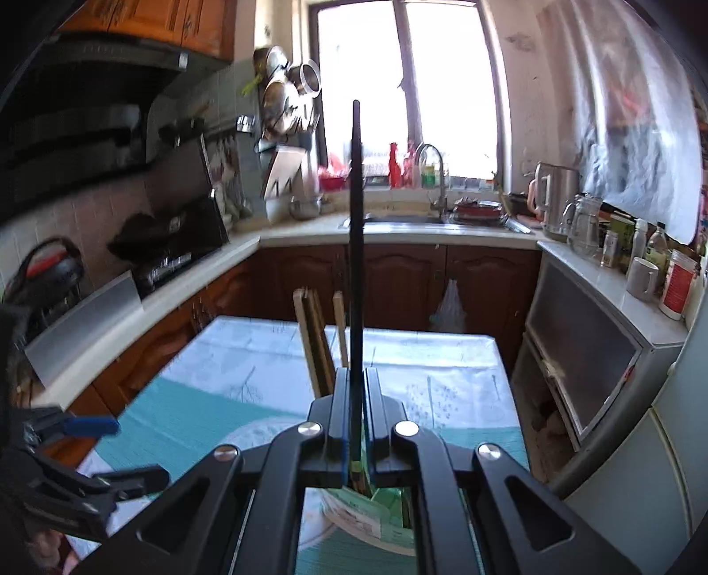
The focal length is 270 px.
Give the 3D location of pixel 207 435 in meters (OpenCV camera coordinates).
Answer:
(-0.222, 0.198, 0.331)

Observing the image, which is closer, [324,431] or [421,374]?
[324,431]

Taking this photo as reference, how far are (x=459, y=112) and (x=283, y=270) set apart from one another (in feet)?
4.303

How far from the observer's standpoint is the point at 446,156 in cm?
130.3

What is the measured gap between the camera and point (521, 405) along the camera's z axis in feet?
3.046

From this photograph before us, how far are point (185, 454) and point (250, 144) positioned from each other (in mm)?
1178

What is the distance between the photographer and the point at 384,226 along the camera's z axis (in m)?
1.023

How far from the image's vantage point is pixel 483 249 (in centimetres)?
88.1

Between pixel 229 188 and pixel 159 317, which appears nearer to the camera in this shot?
pixel 159 317

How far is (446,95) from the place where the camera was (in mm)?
1133

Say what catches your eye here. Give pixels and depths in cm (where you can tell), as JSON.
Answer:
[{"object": "black chopstick", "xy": [355, 248]}, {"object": "holder", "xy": [367, 513], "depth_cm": 14.9}]

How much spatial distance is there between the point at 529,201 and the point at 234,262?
4.112 feet

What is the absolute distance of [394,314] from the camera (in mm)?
1061

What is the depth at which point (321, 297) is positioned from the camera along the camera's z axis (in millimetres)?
1080

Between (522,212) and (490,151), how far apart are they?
44.1 centimetres

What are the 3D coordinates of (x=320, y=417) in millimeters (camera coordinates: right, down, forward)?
(-12, 39, 88)

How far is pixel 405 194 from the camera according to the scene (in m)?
1.350
